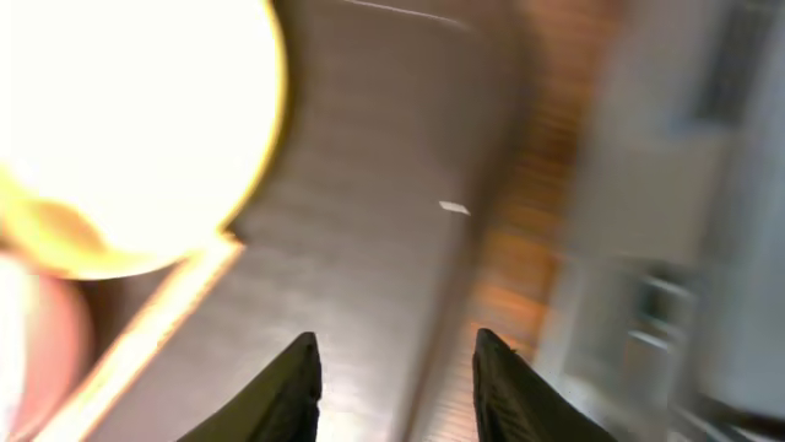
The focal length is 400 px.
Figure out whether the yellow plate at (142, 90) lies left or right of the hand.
Left
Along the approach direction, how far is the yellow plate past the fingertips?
154 mm
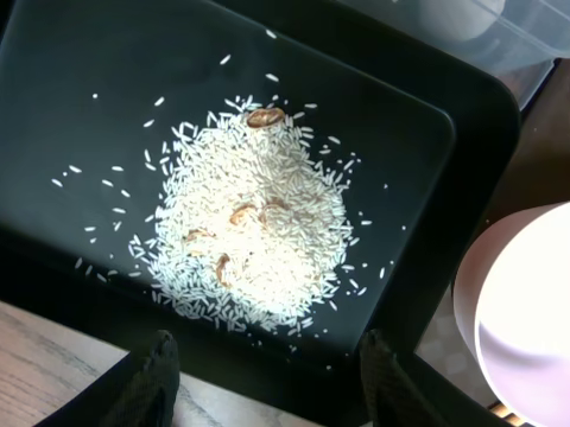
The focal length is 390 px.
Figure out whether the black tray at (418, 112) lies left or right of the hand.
Right
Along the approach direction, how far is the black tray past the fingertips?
147 mm
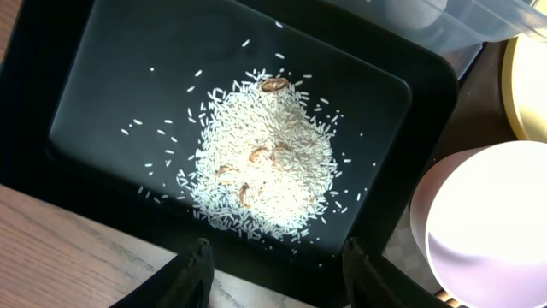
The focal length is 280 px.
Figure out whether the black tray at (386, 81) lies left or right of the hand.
Right
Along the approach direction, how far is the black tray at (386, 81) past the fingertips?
147 mm
